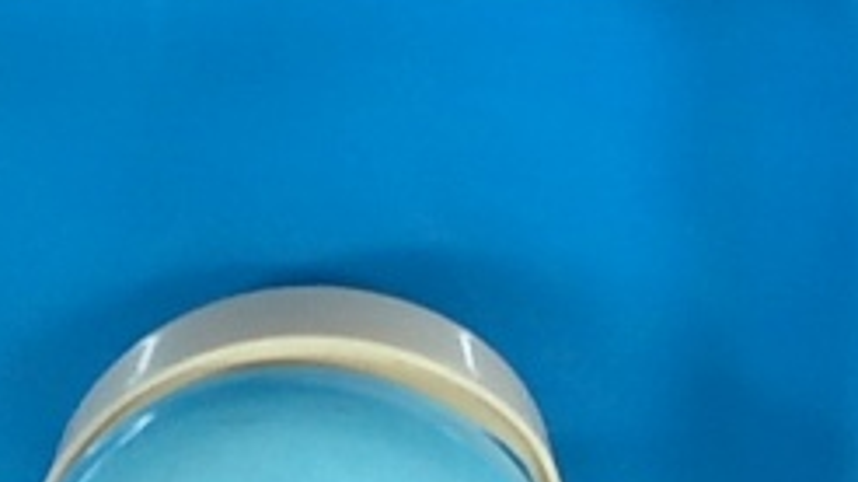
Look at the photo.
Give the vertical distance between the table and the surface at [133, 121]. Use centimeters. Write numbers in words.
Zero centimetres

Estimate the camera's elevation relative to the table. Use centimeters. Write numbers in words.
Sixteen centimetres

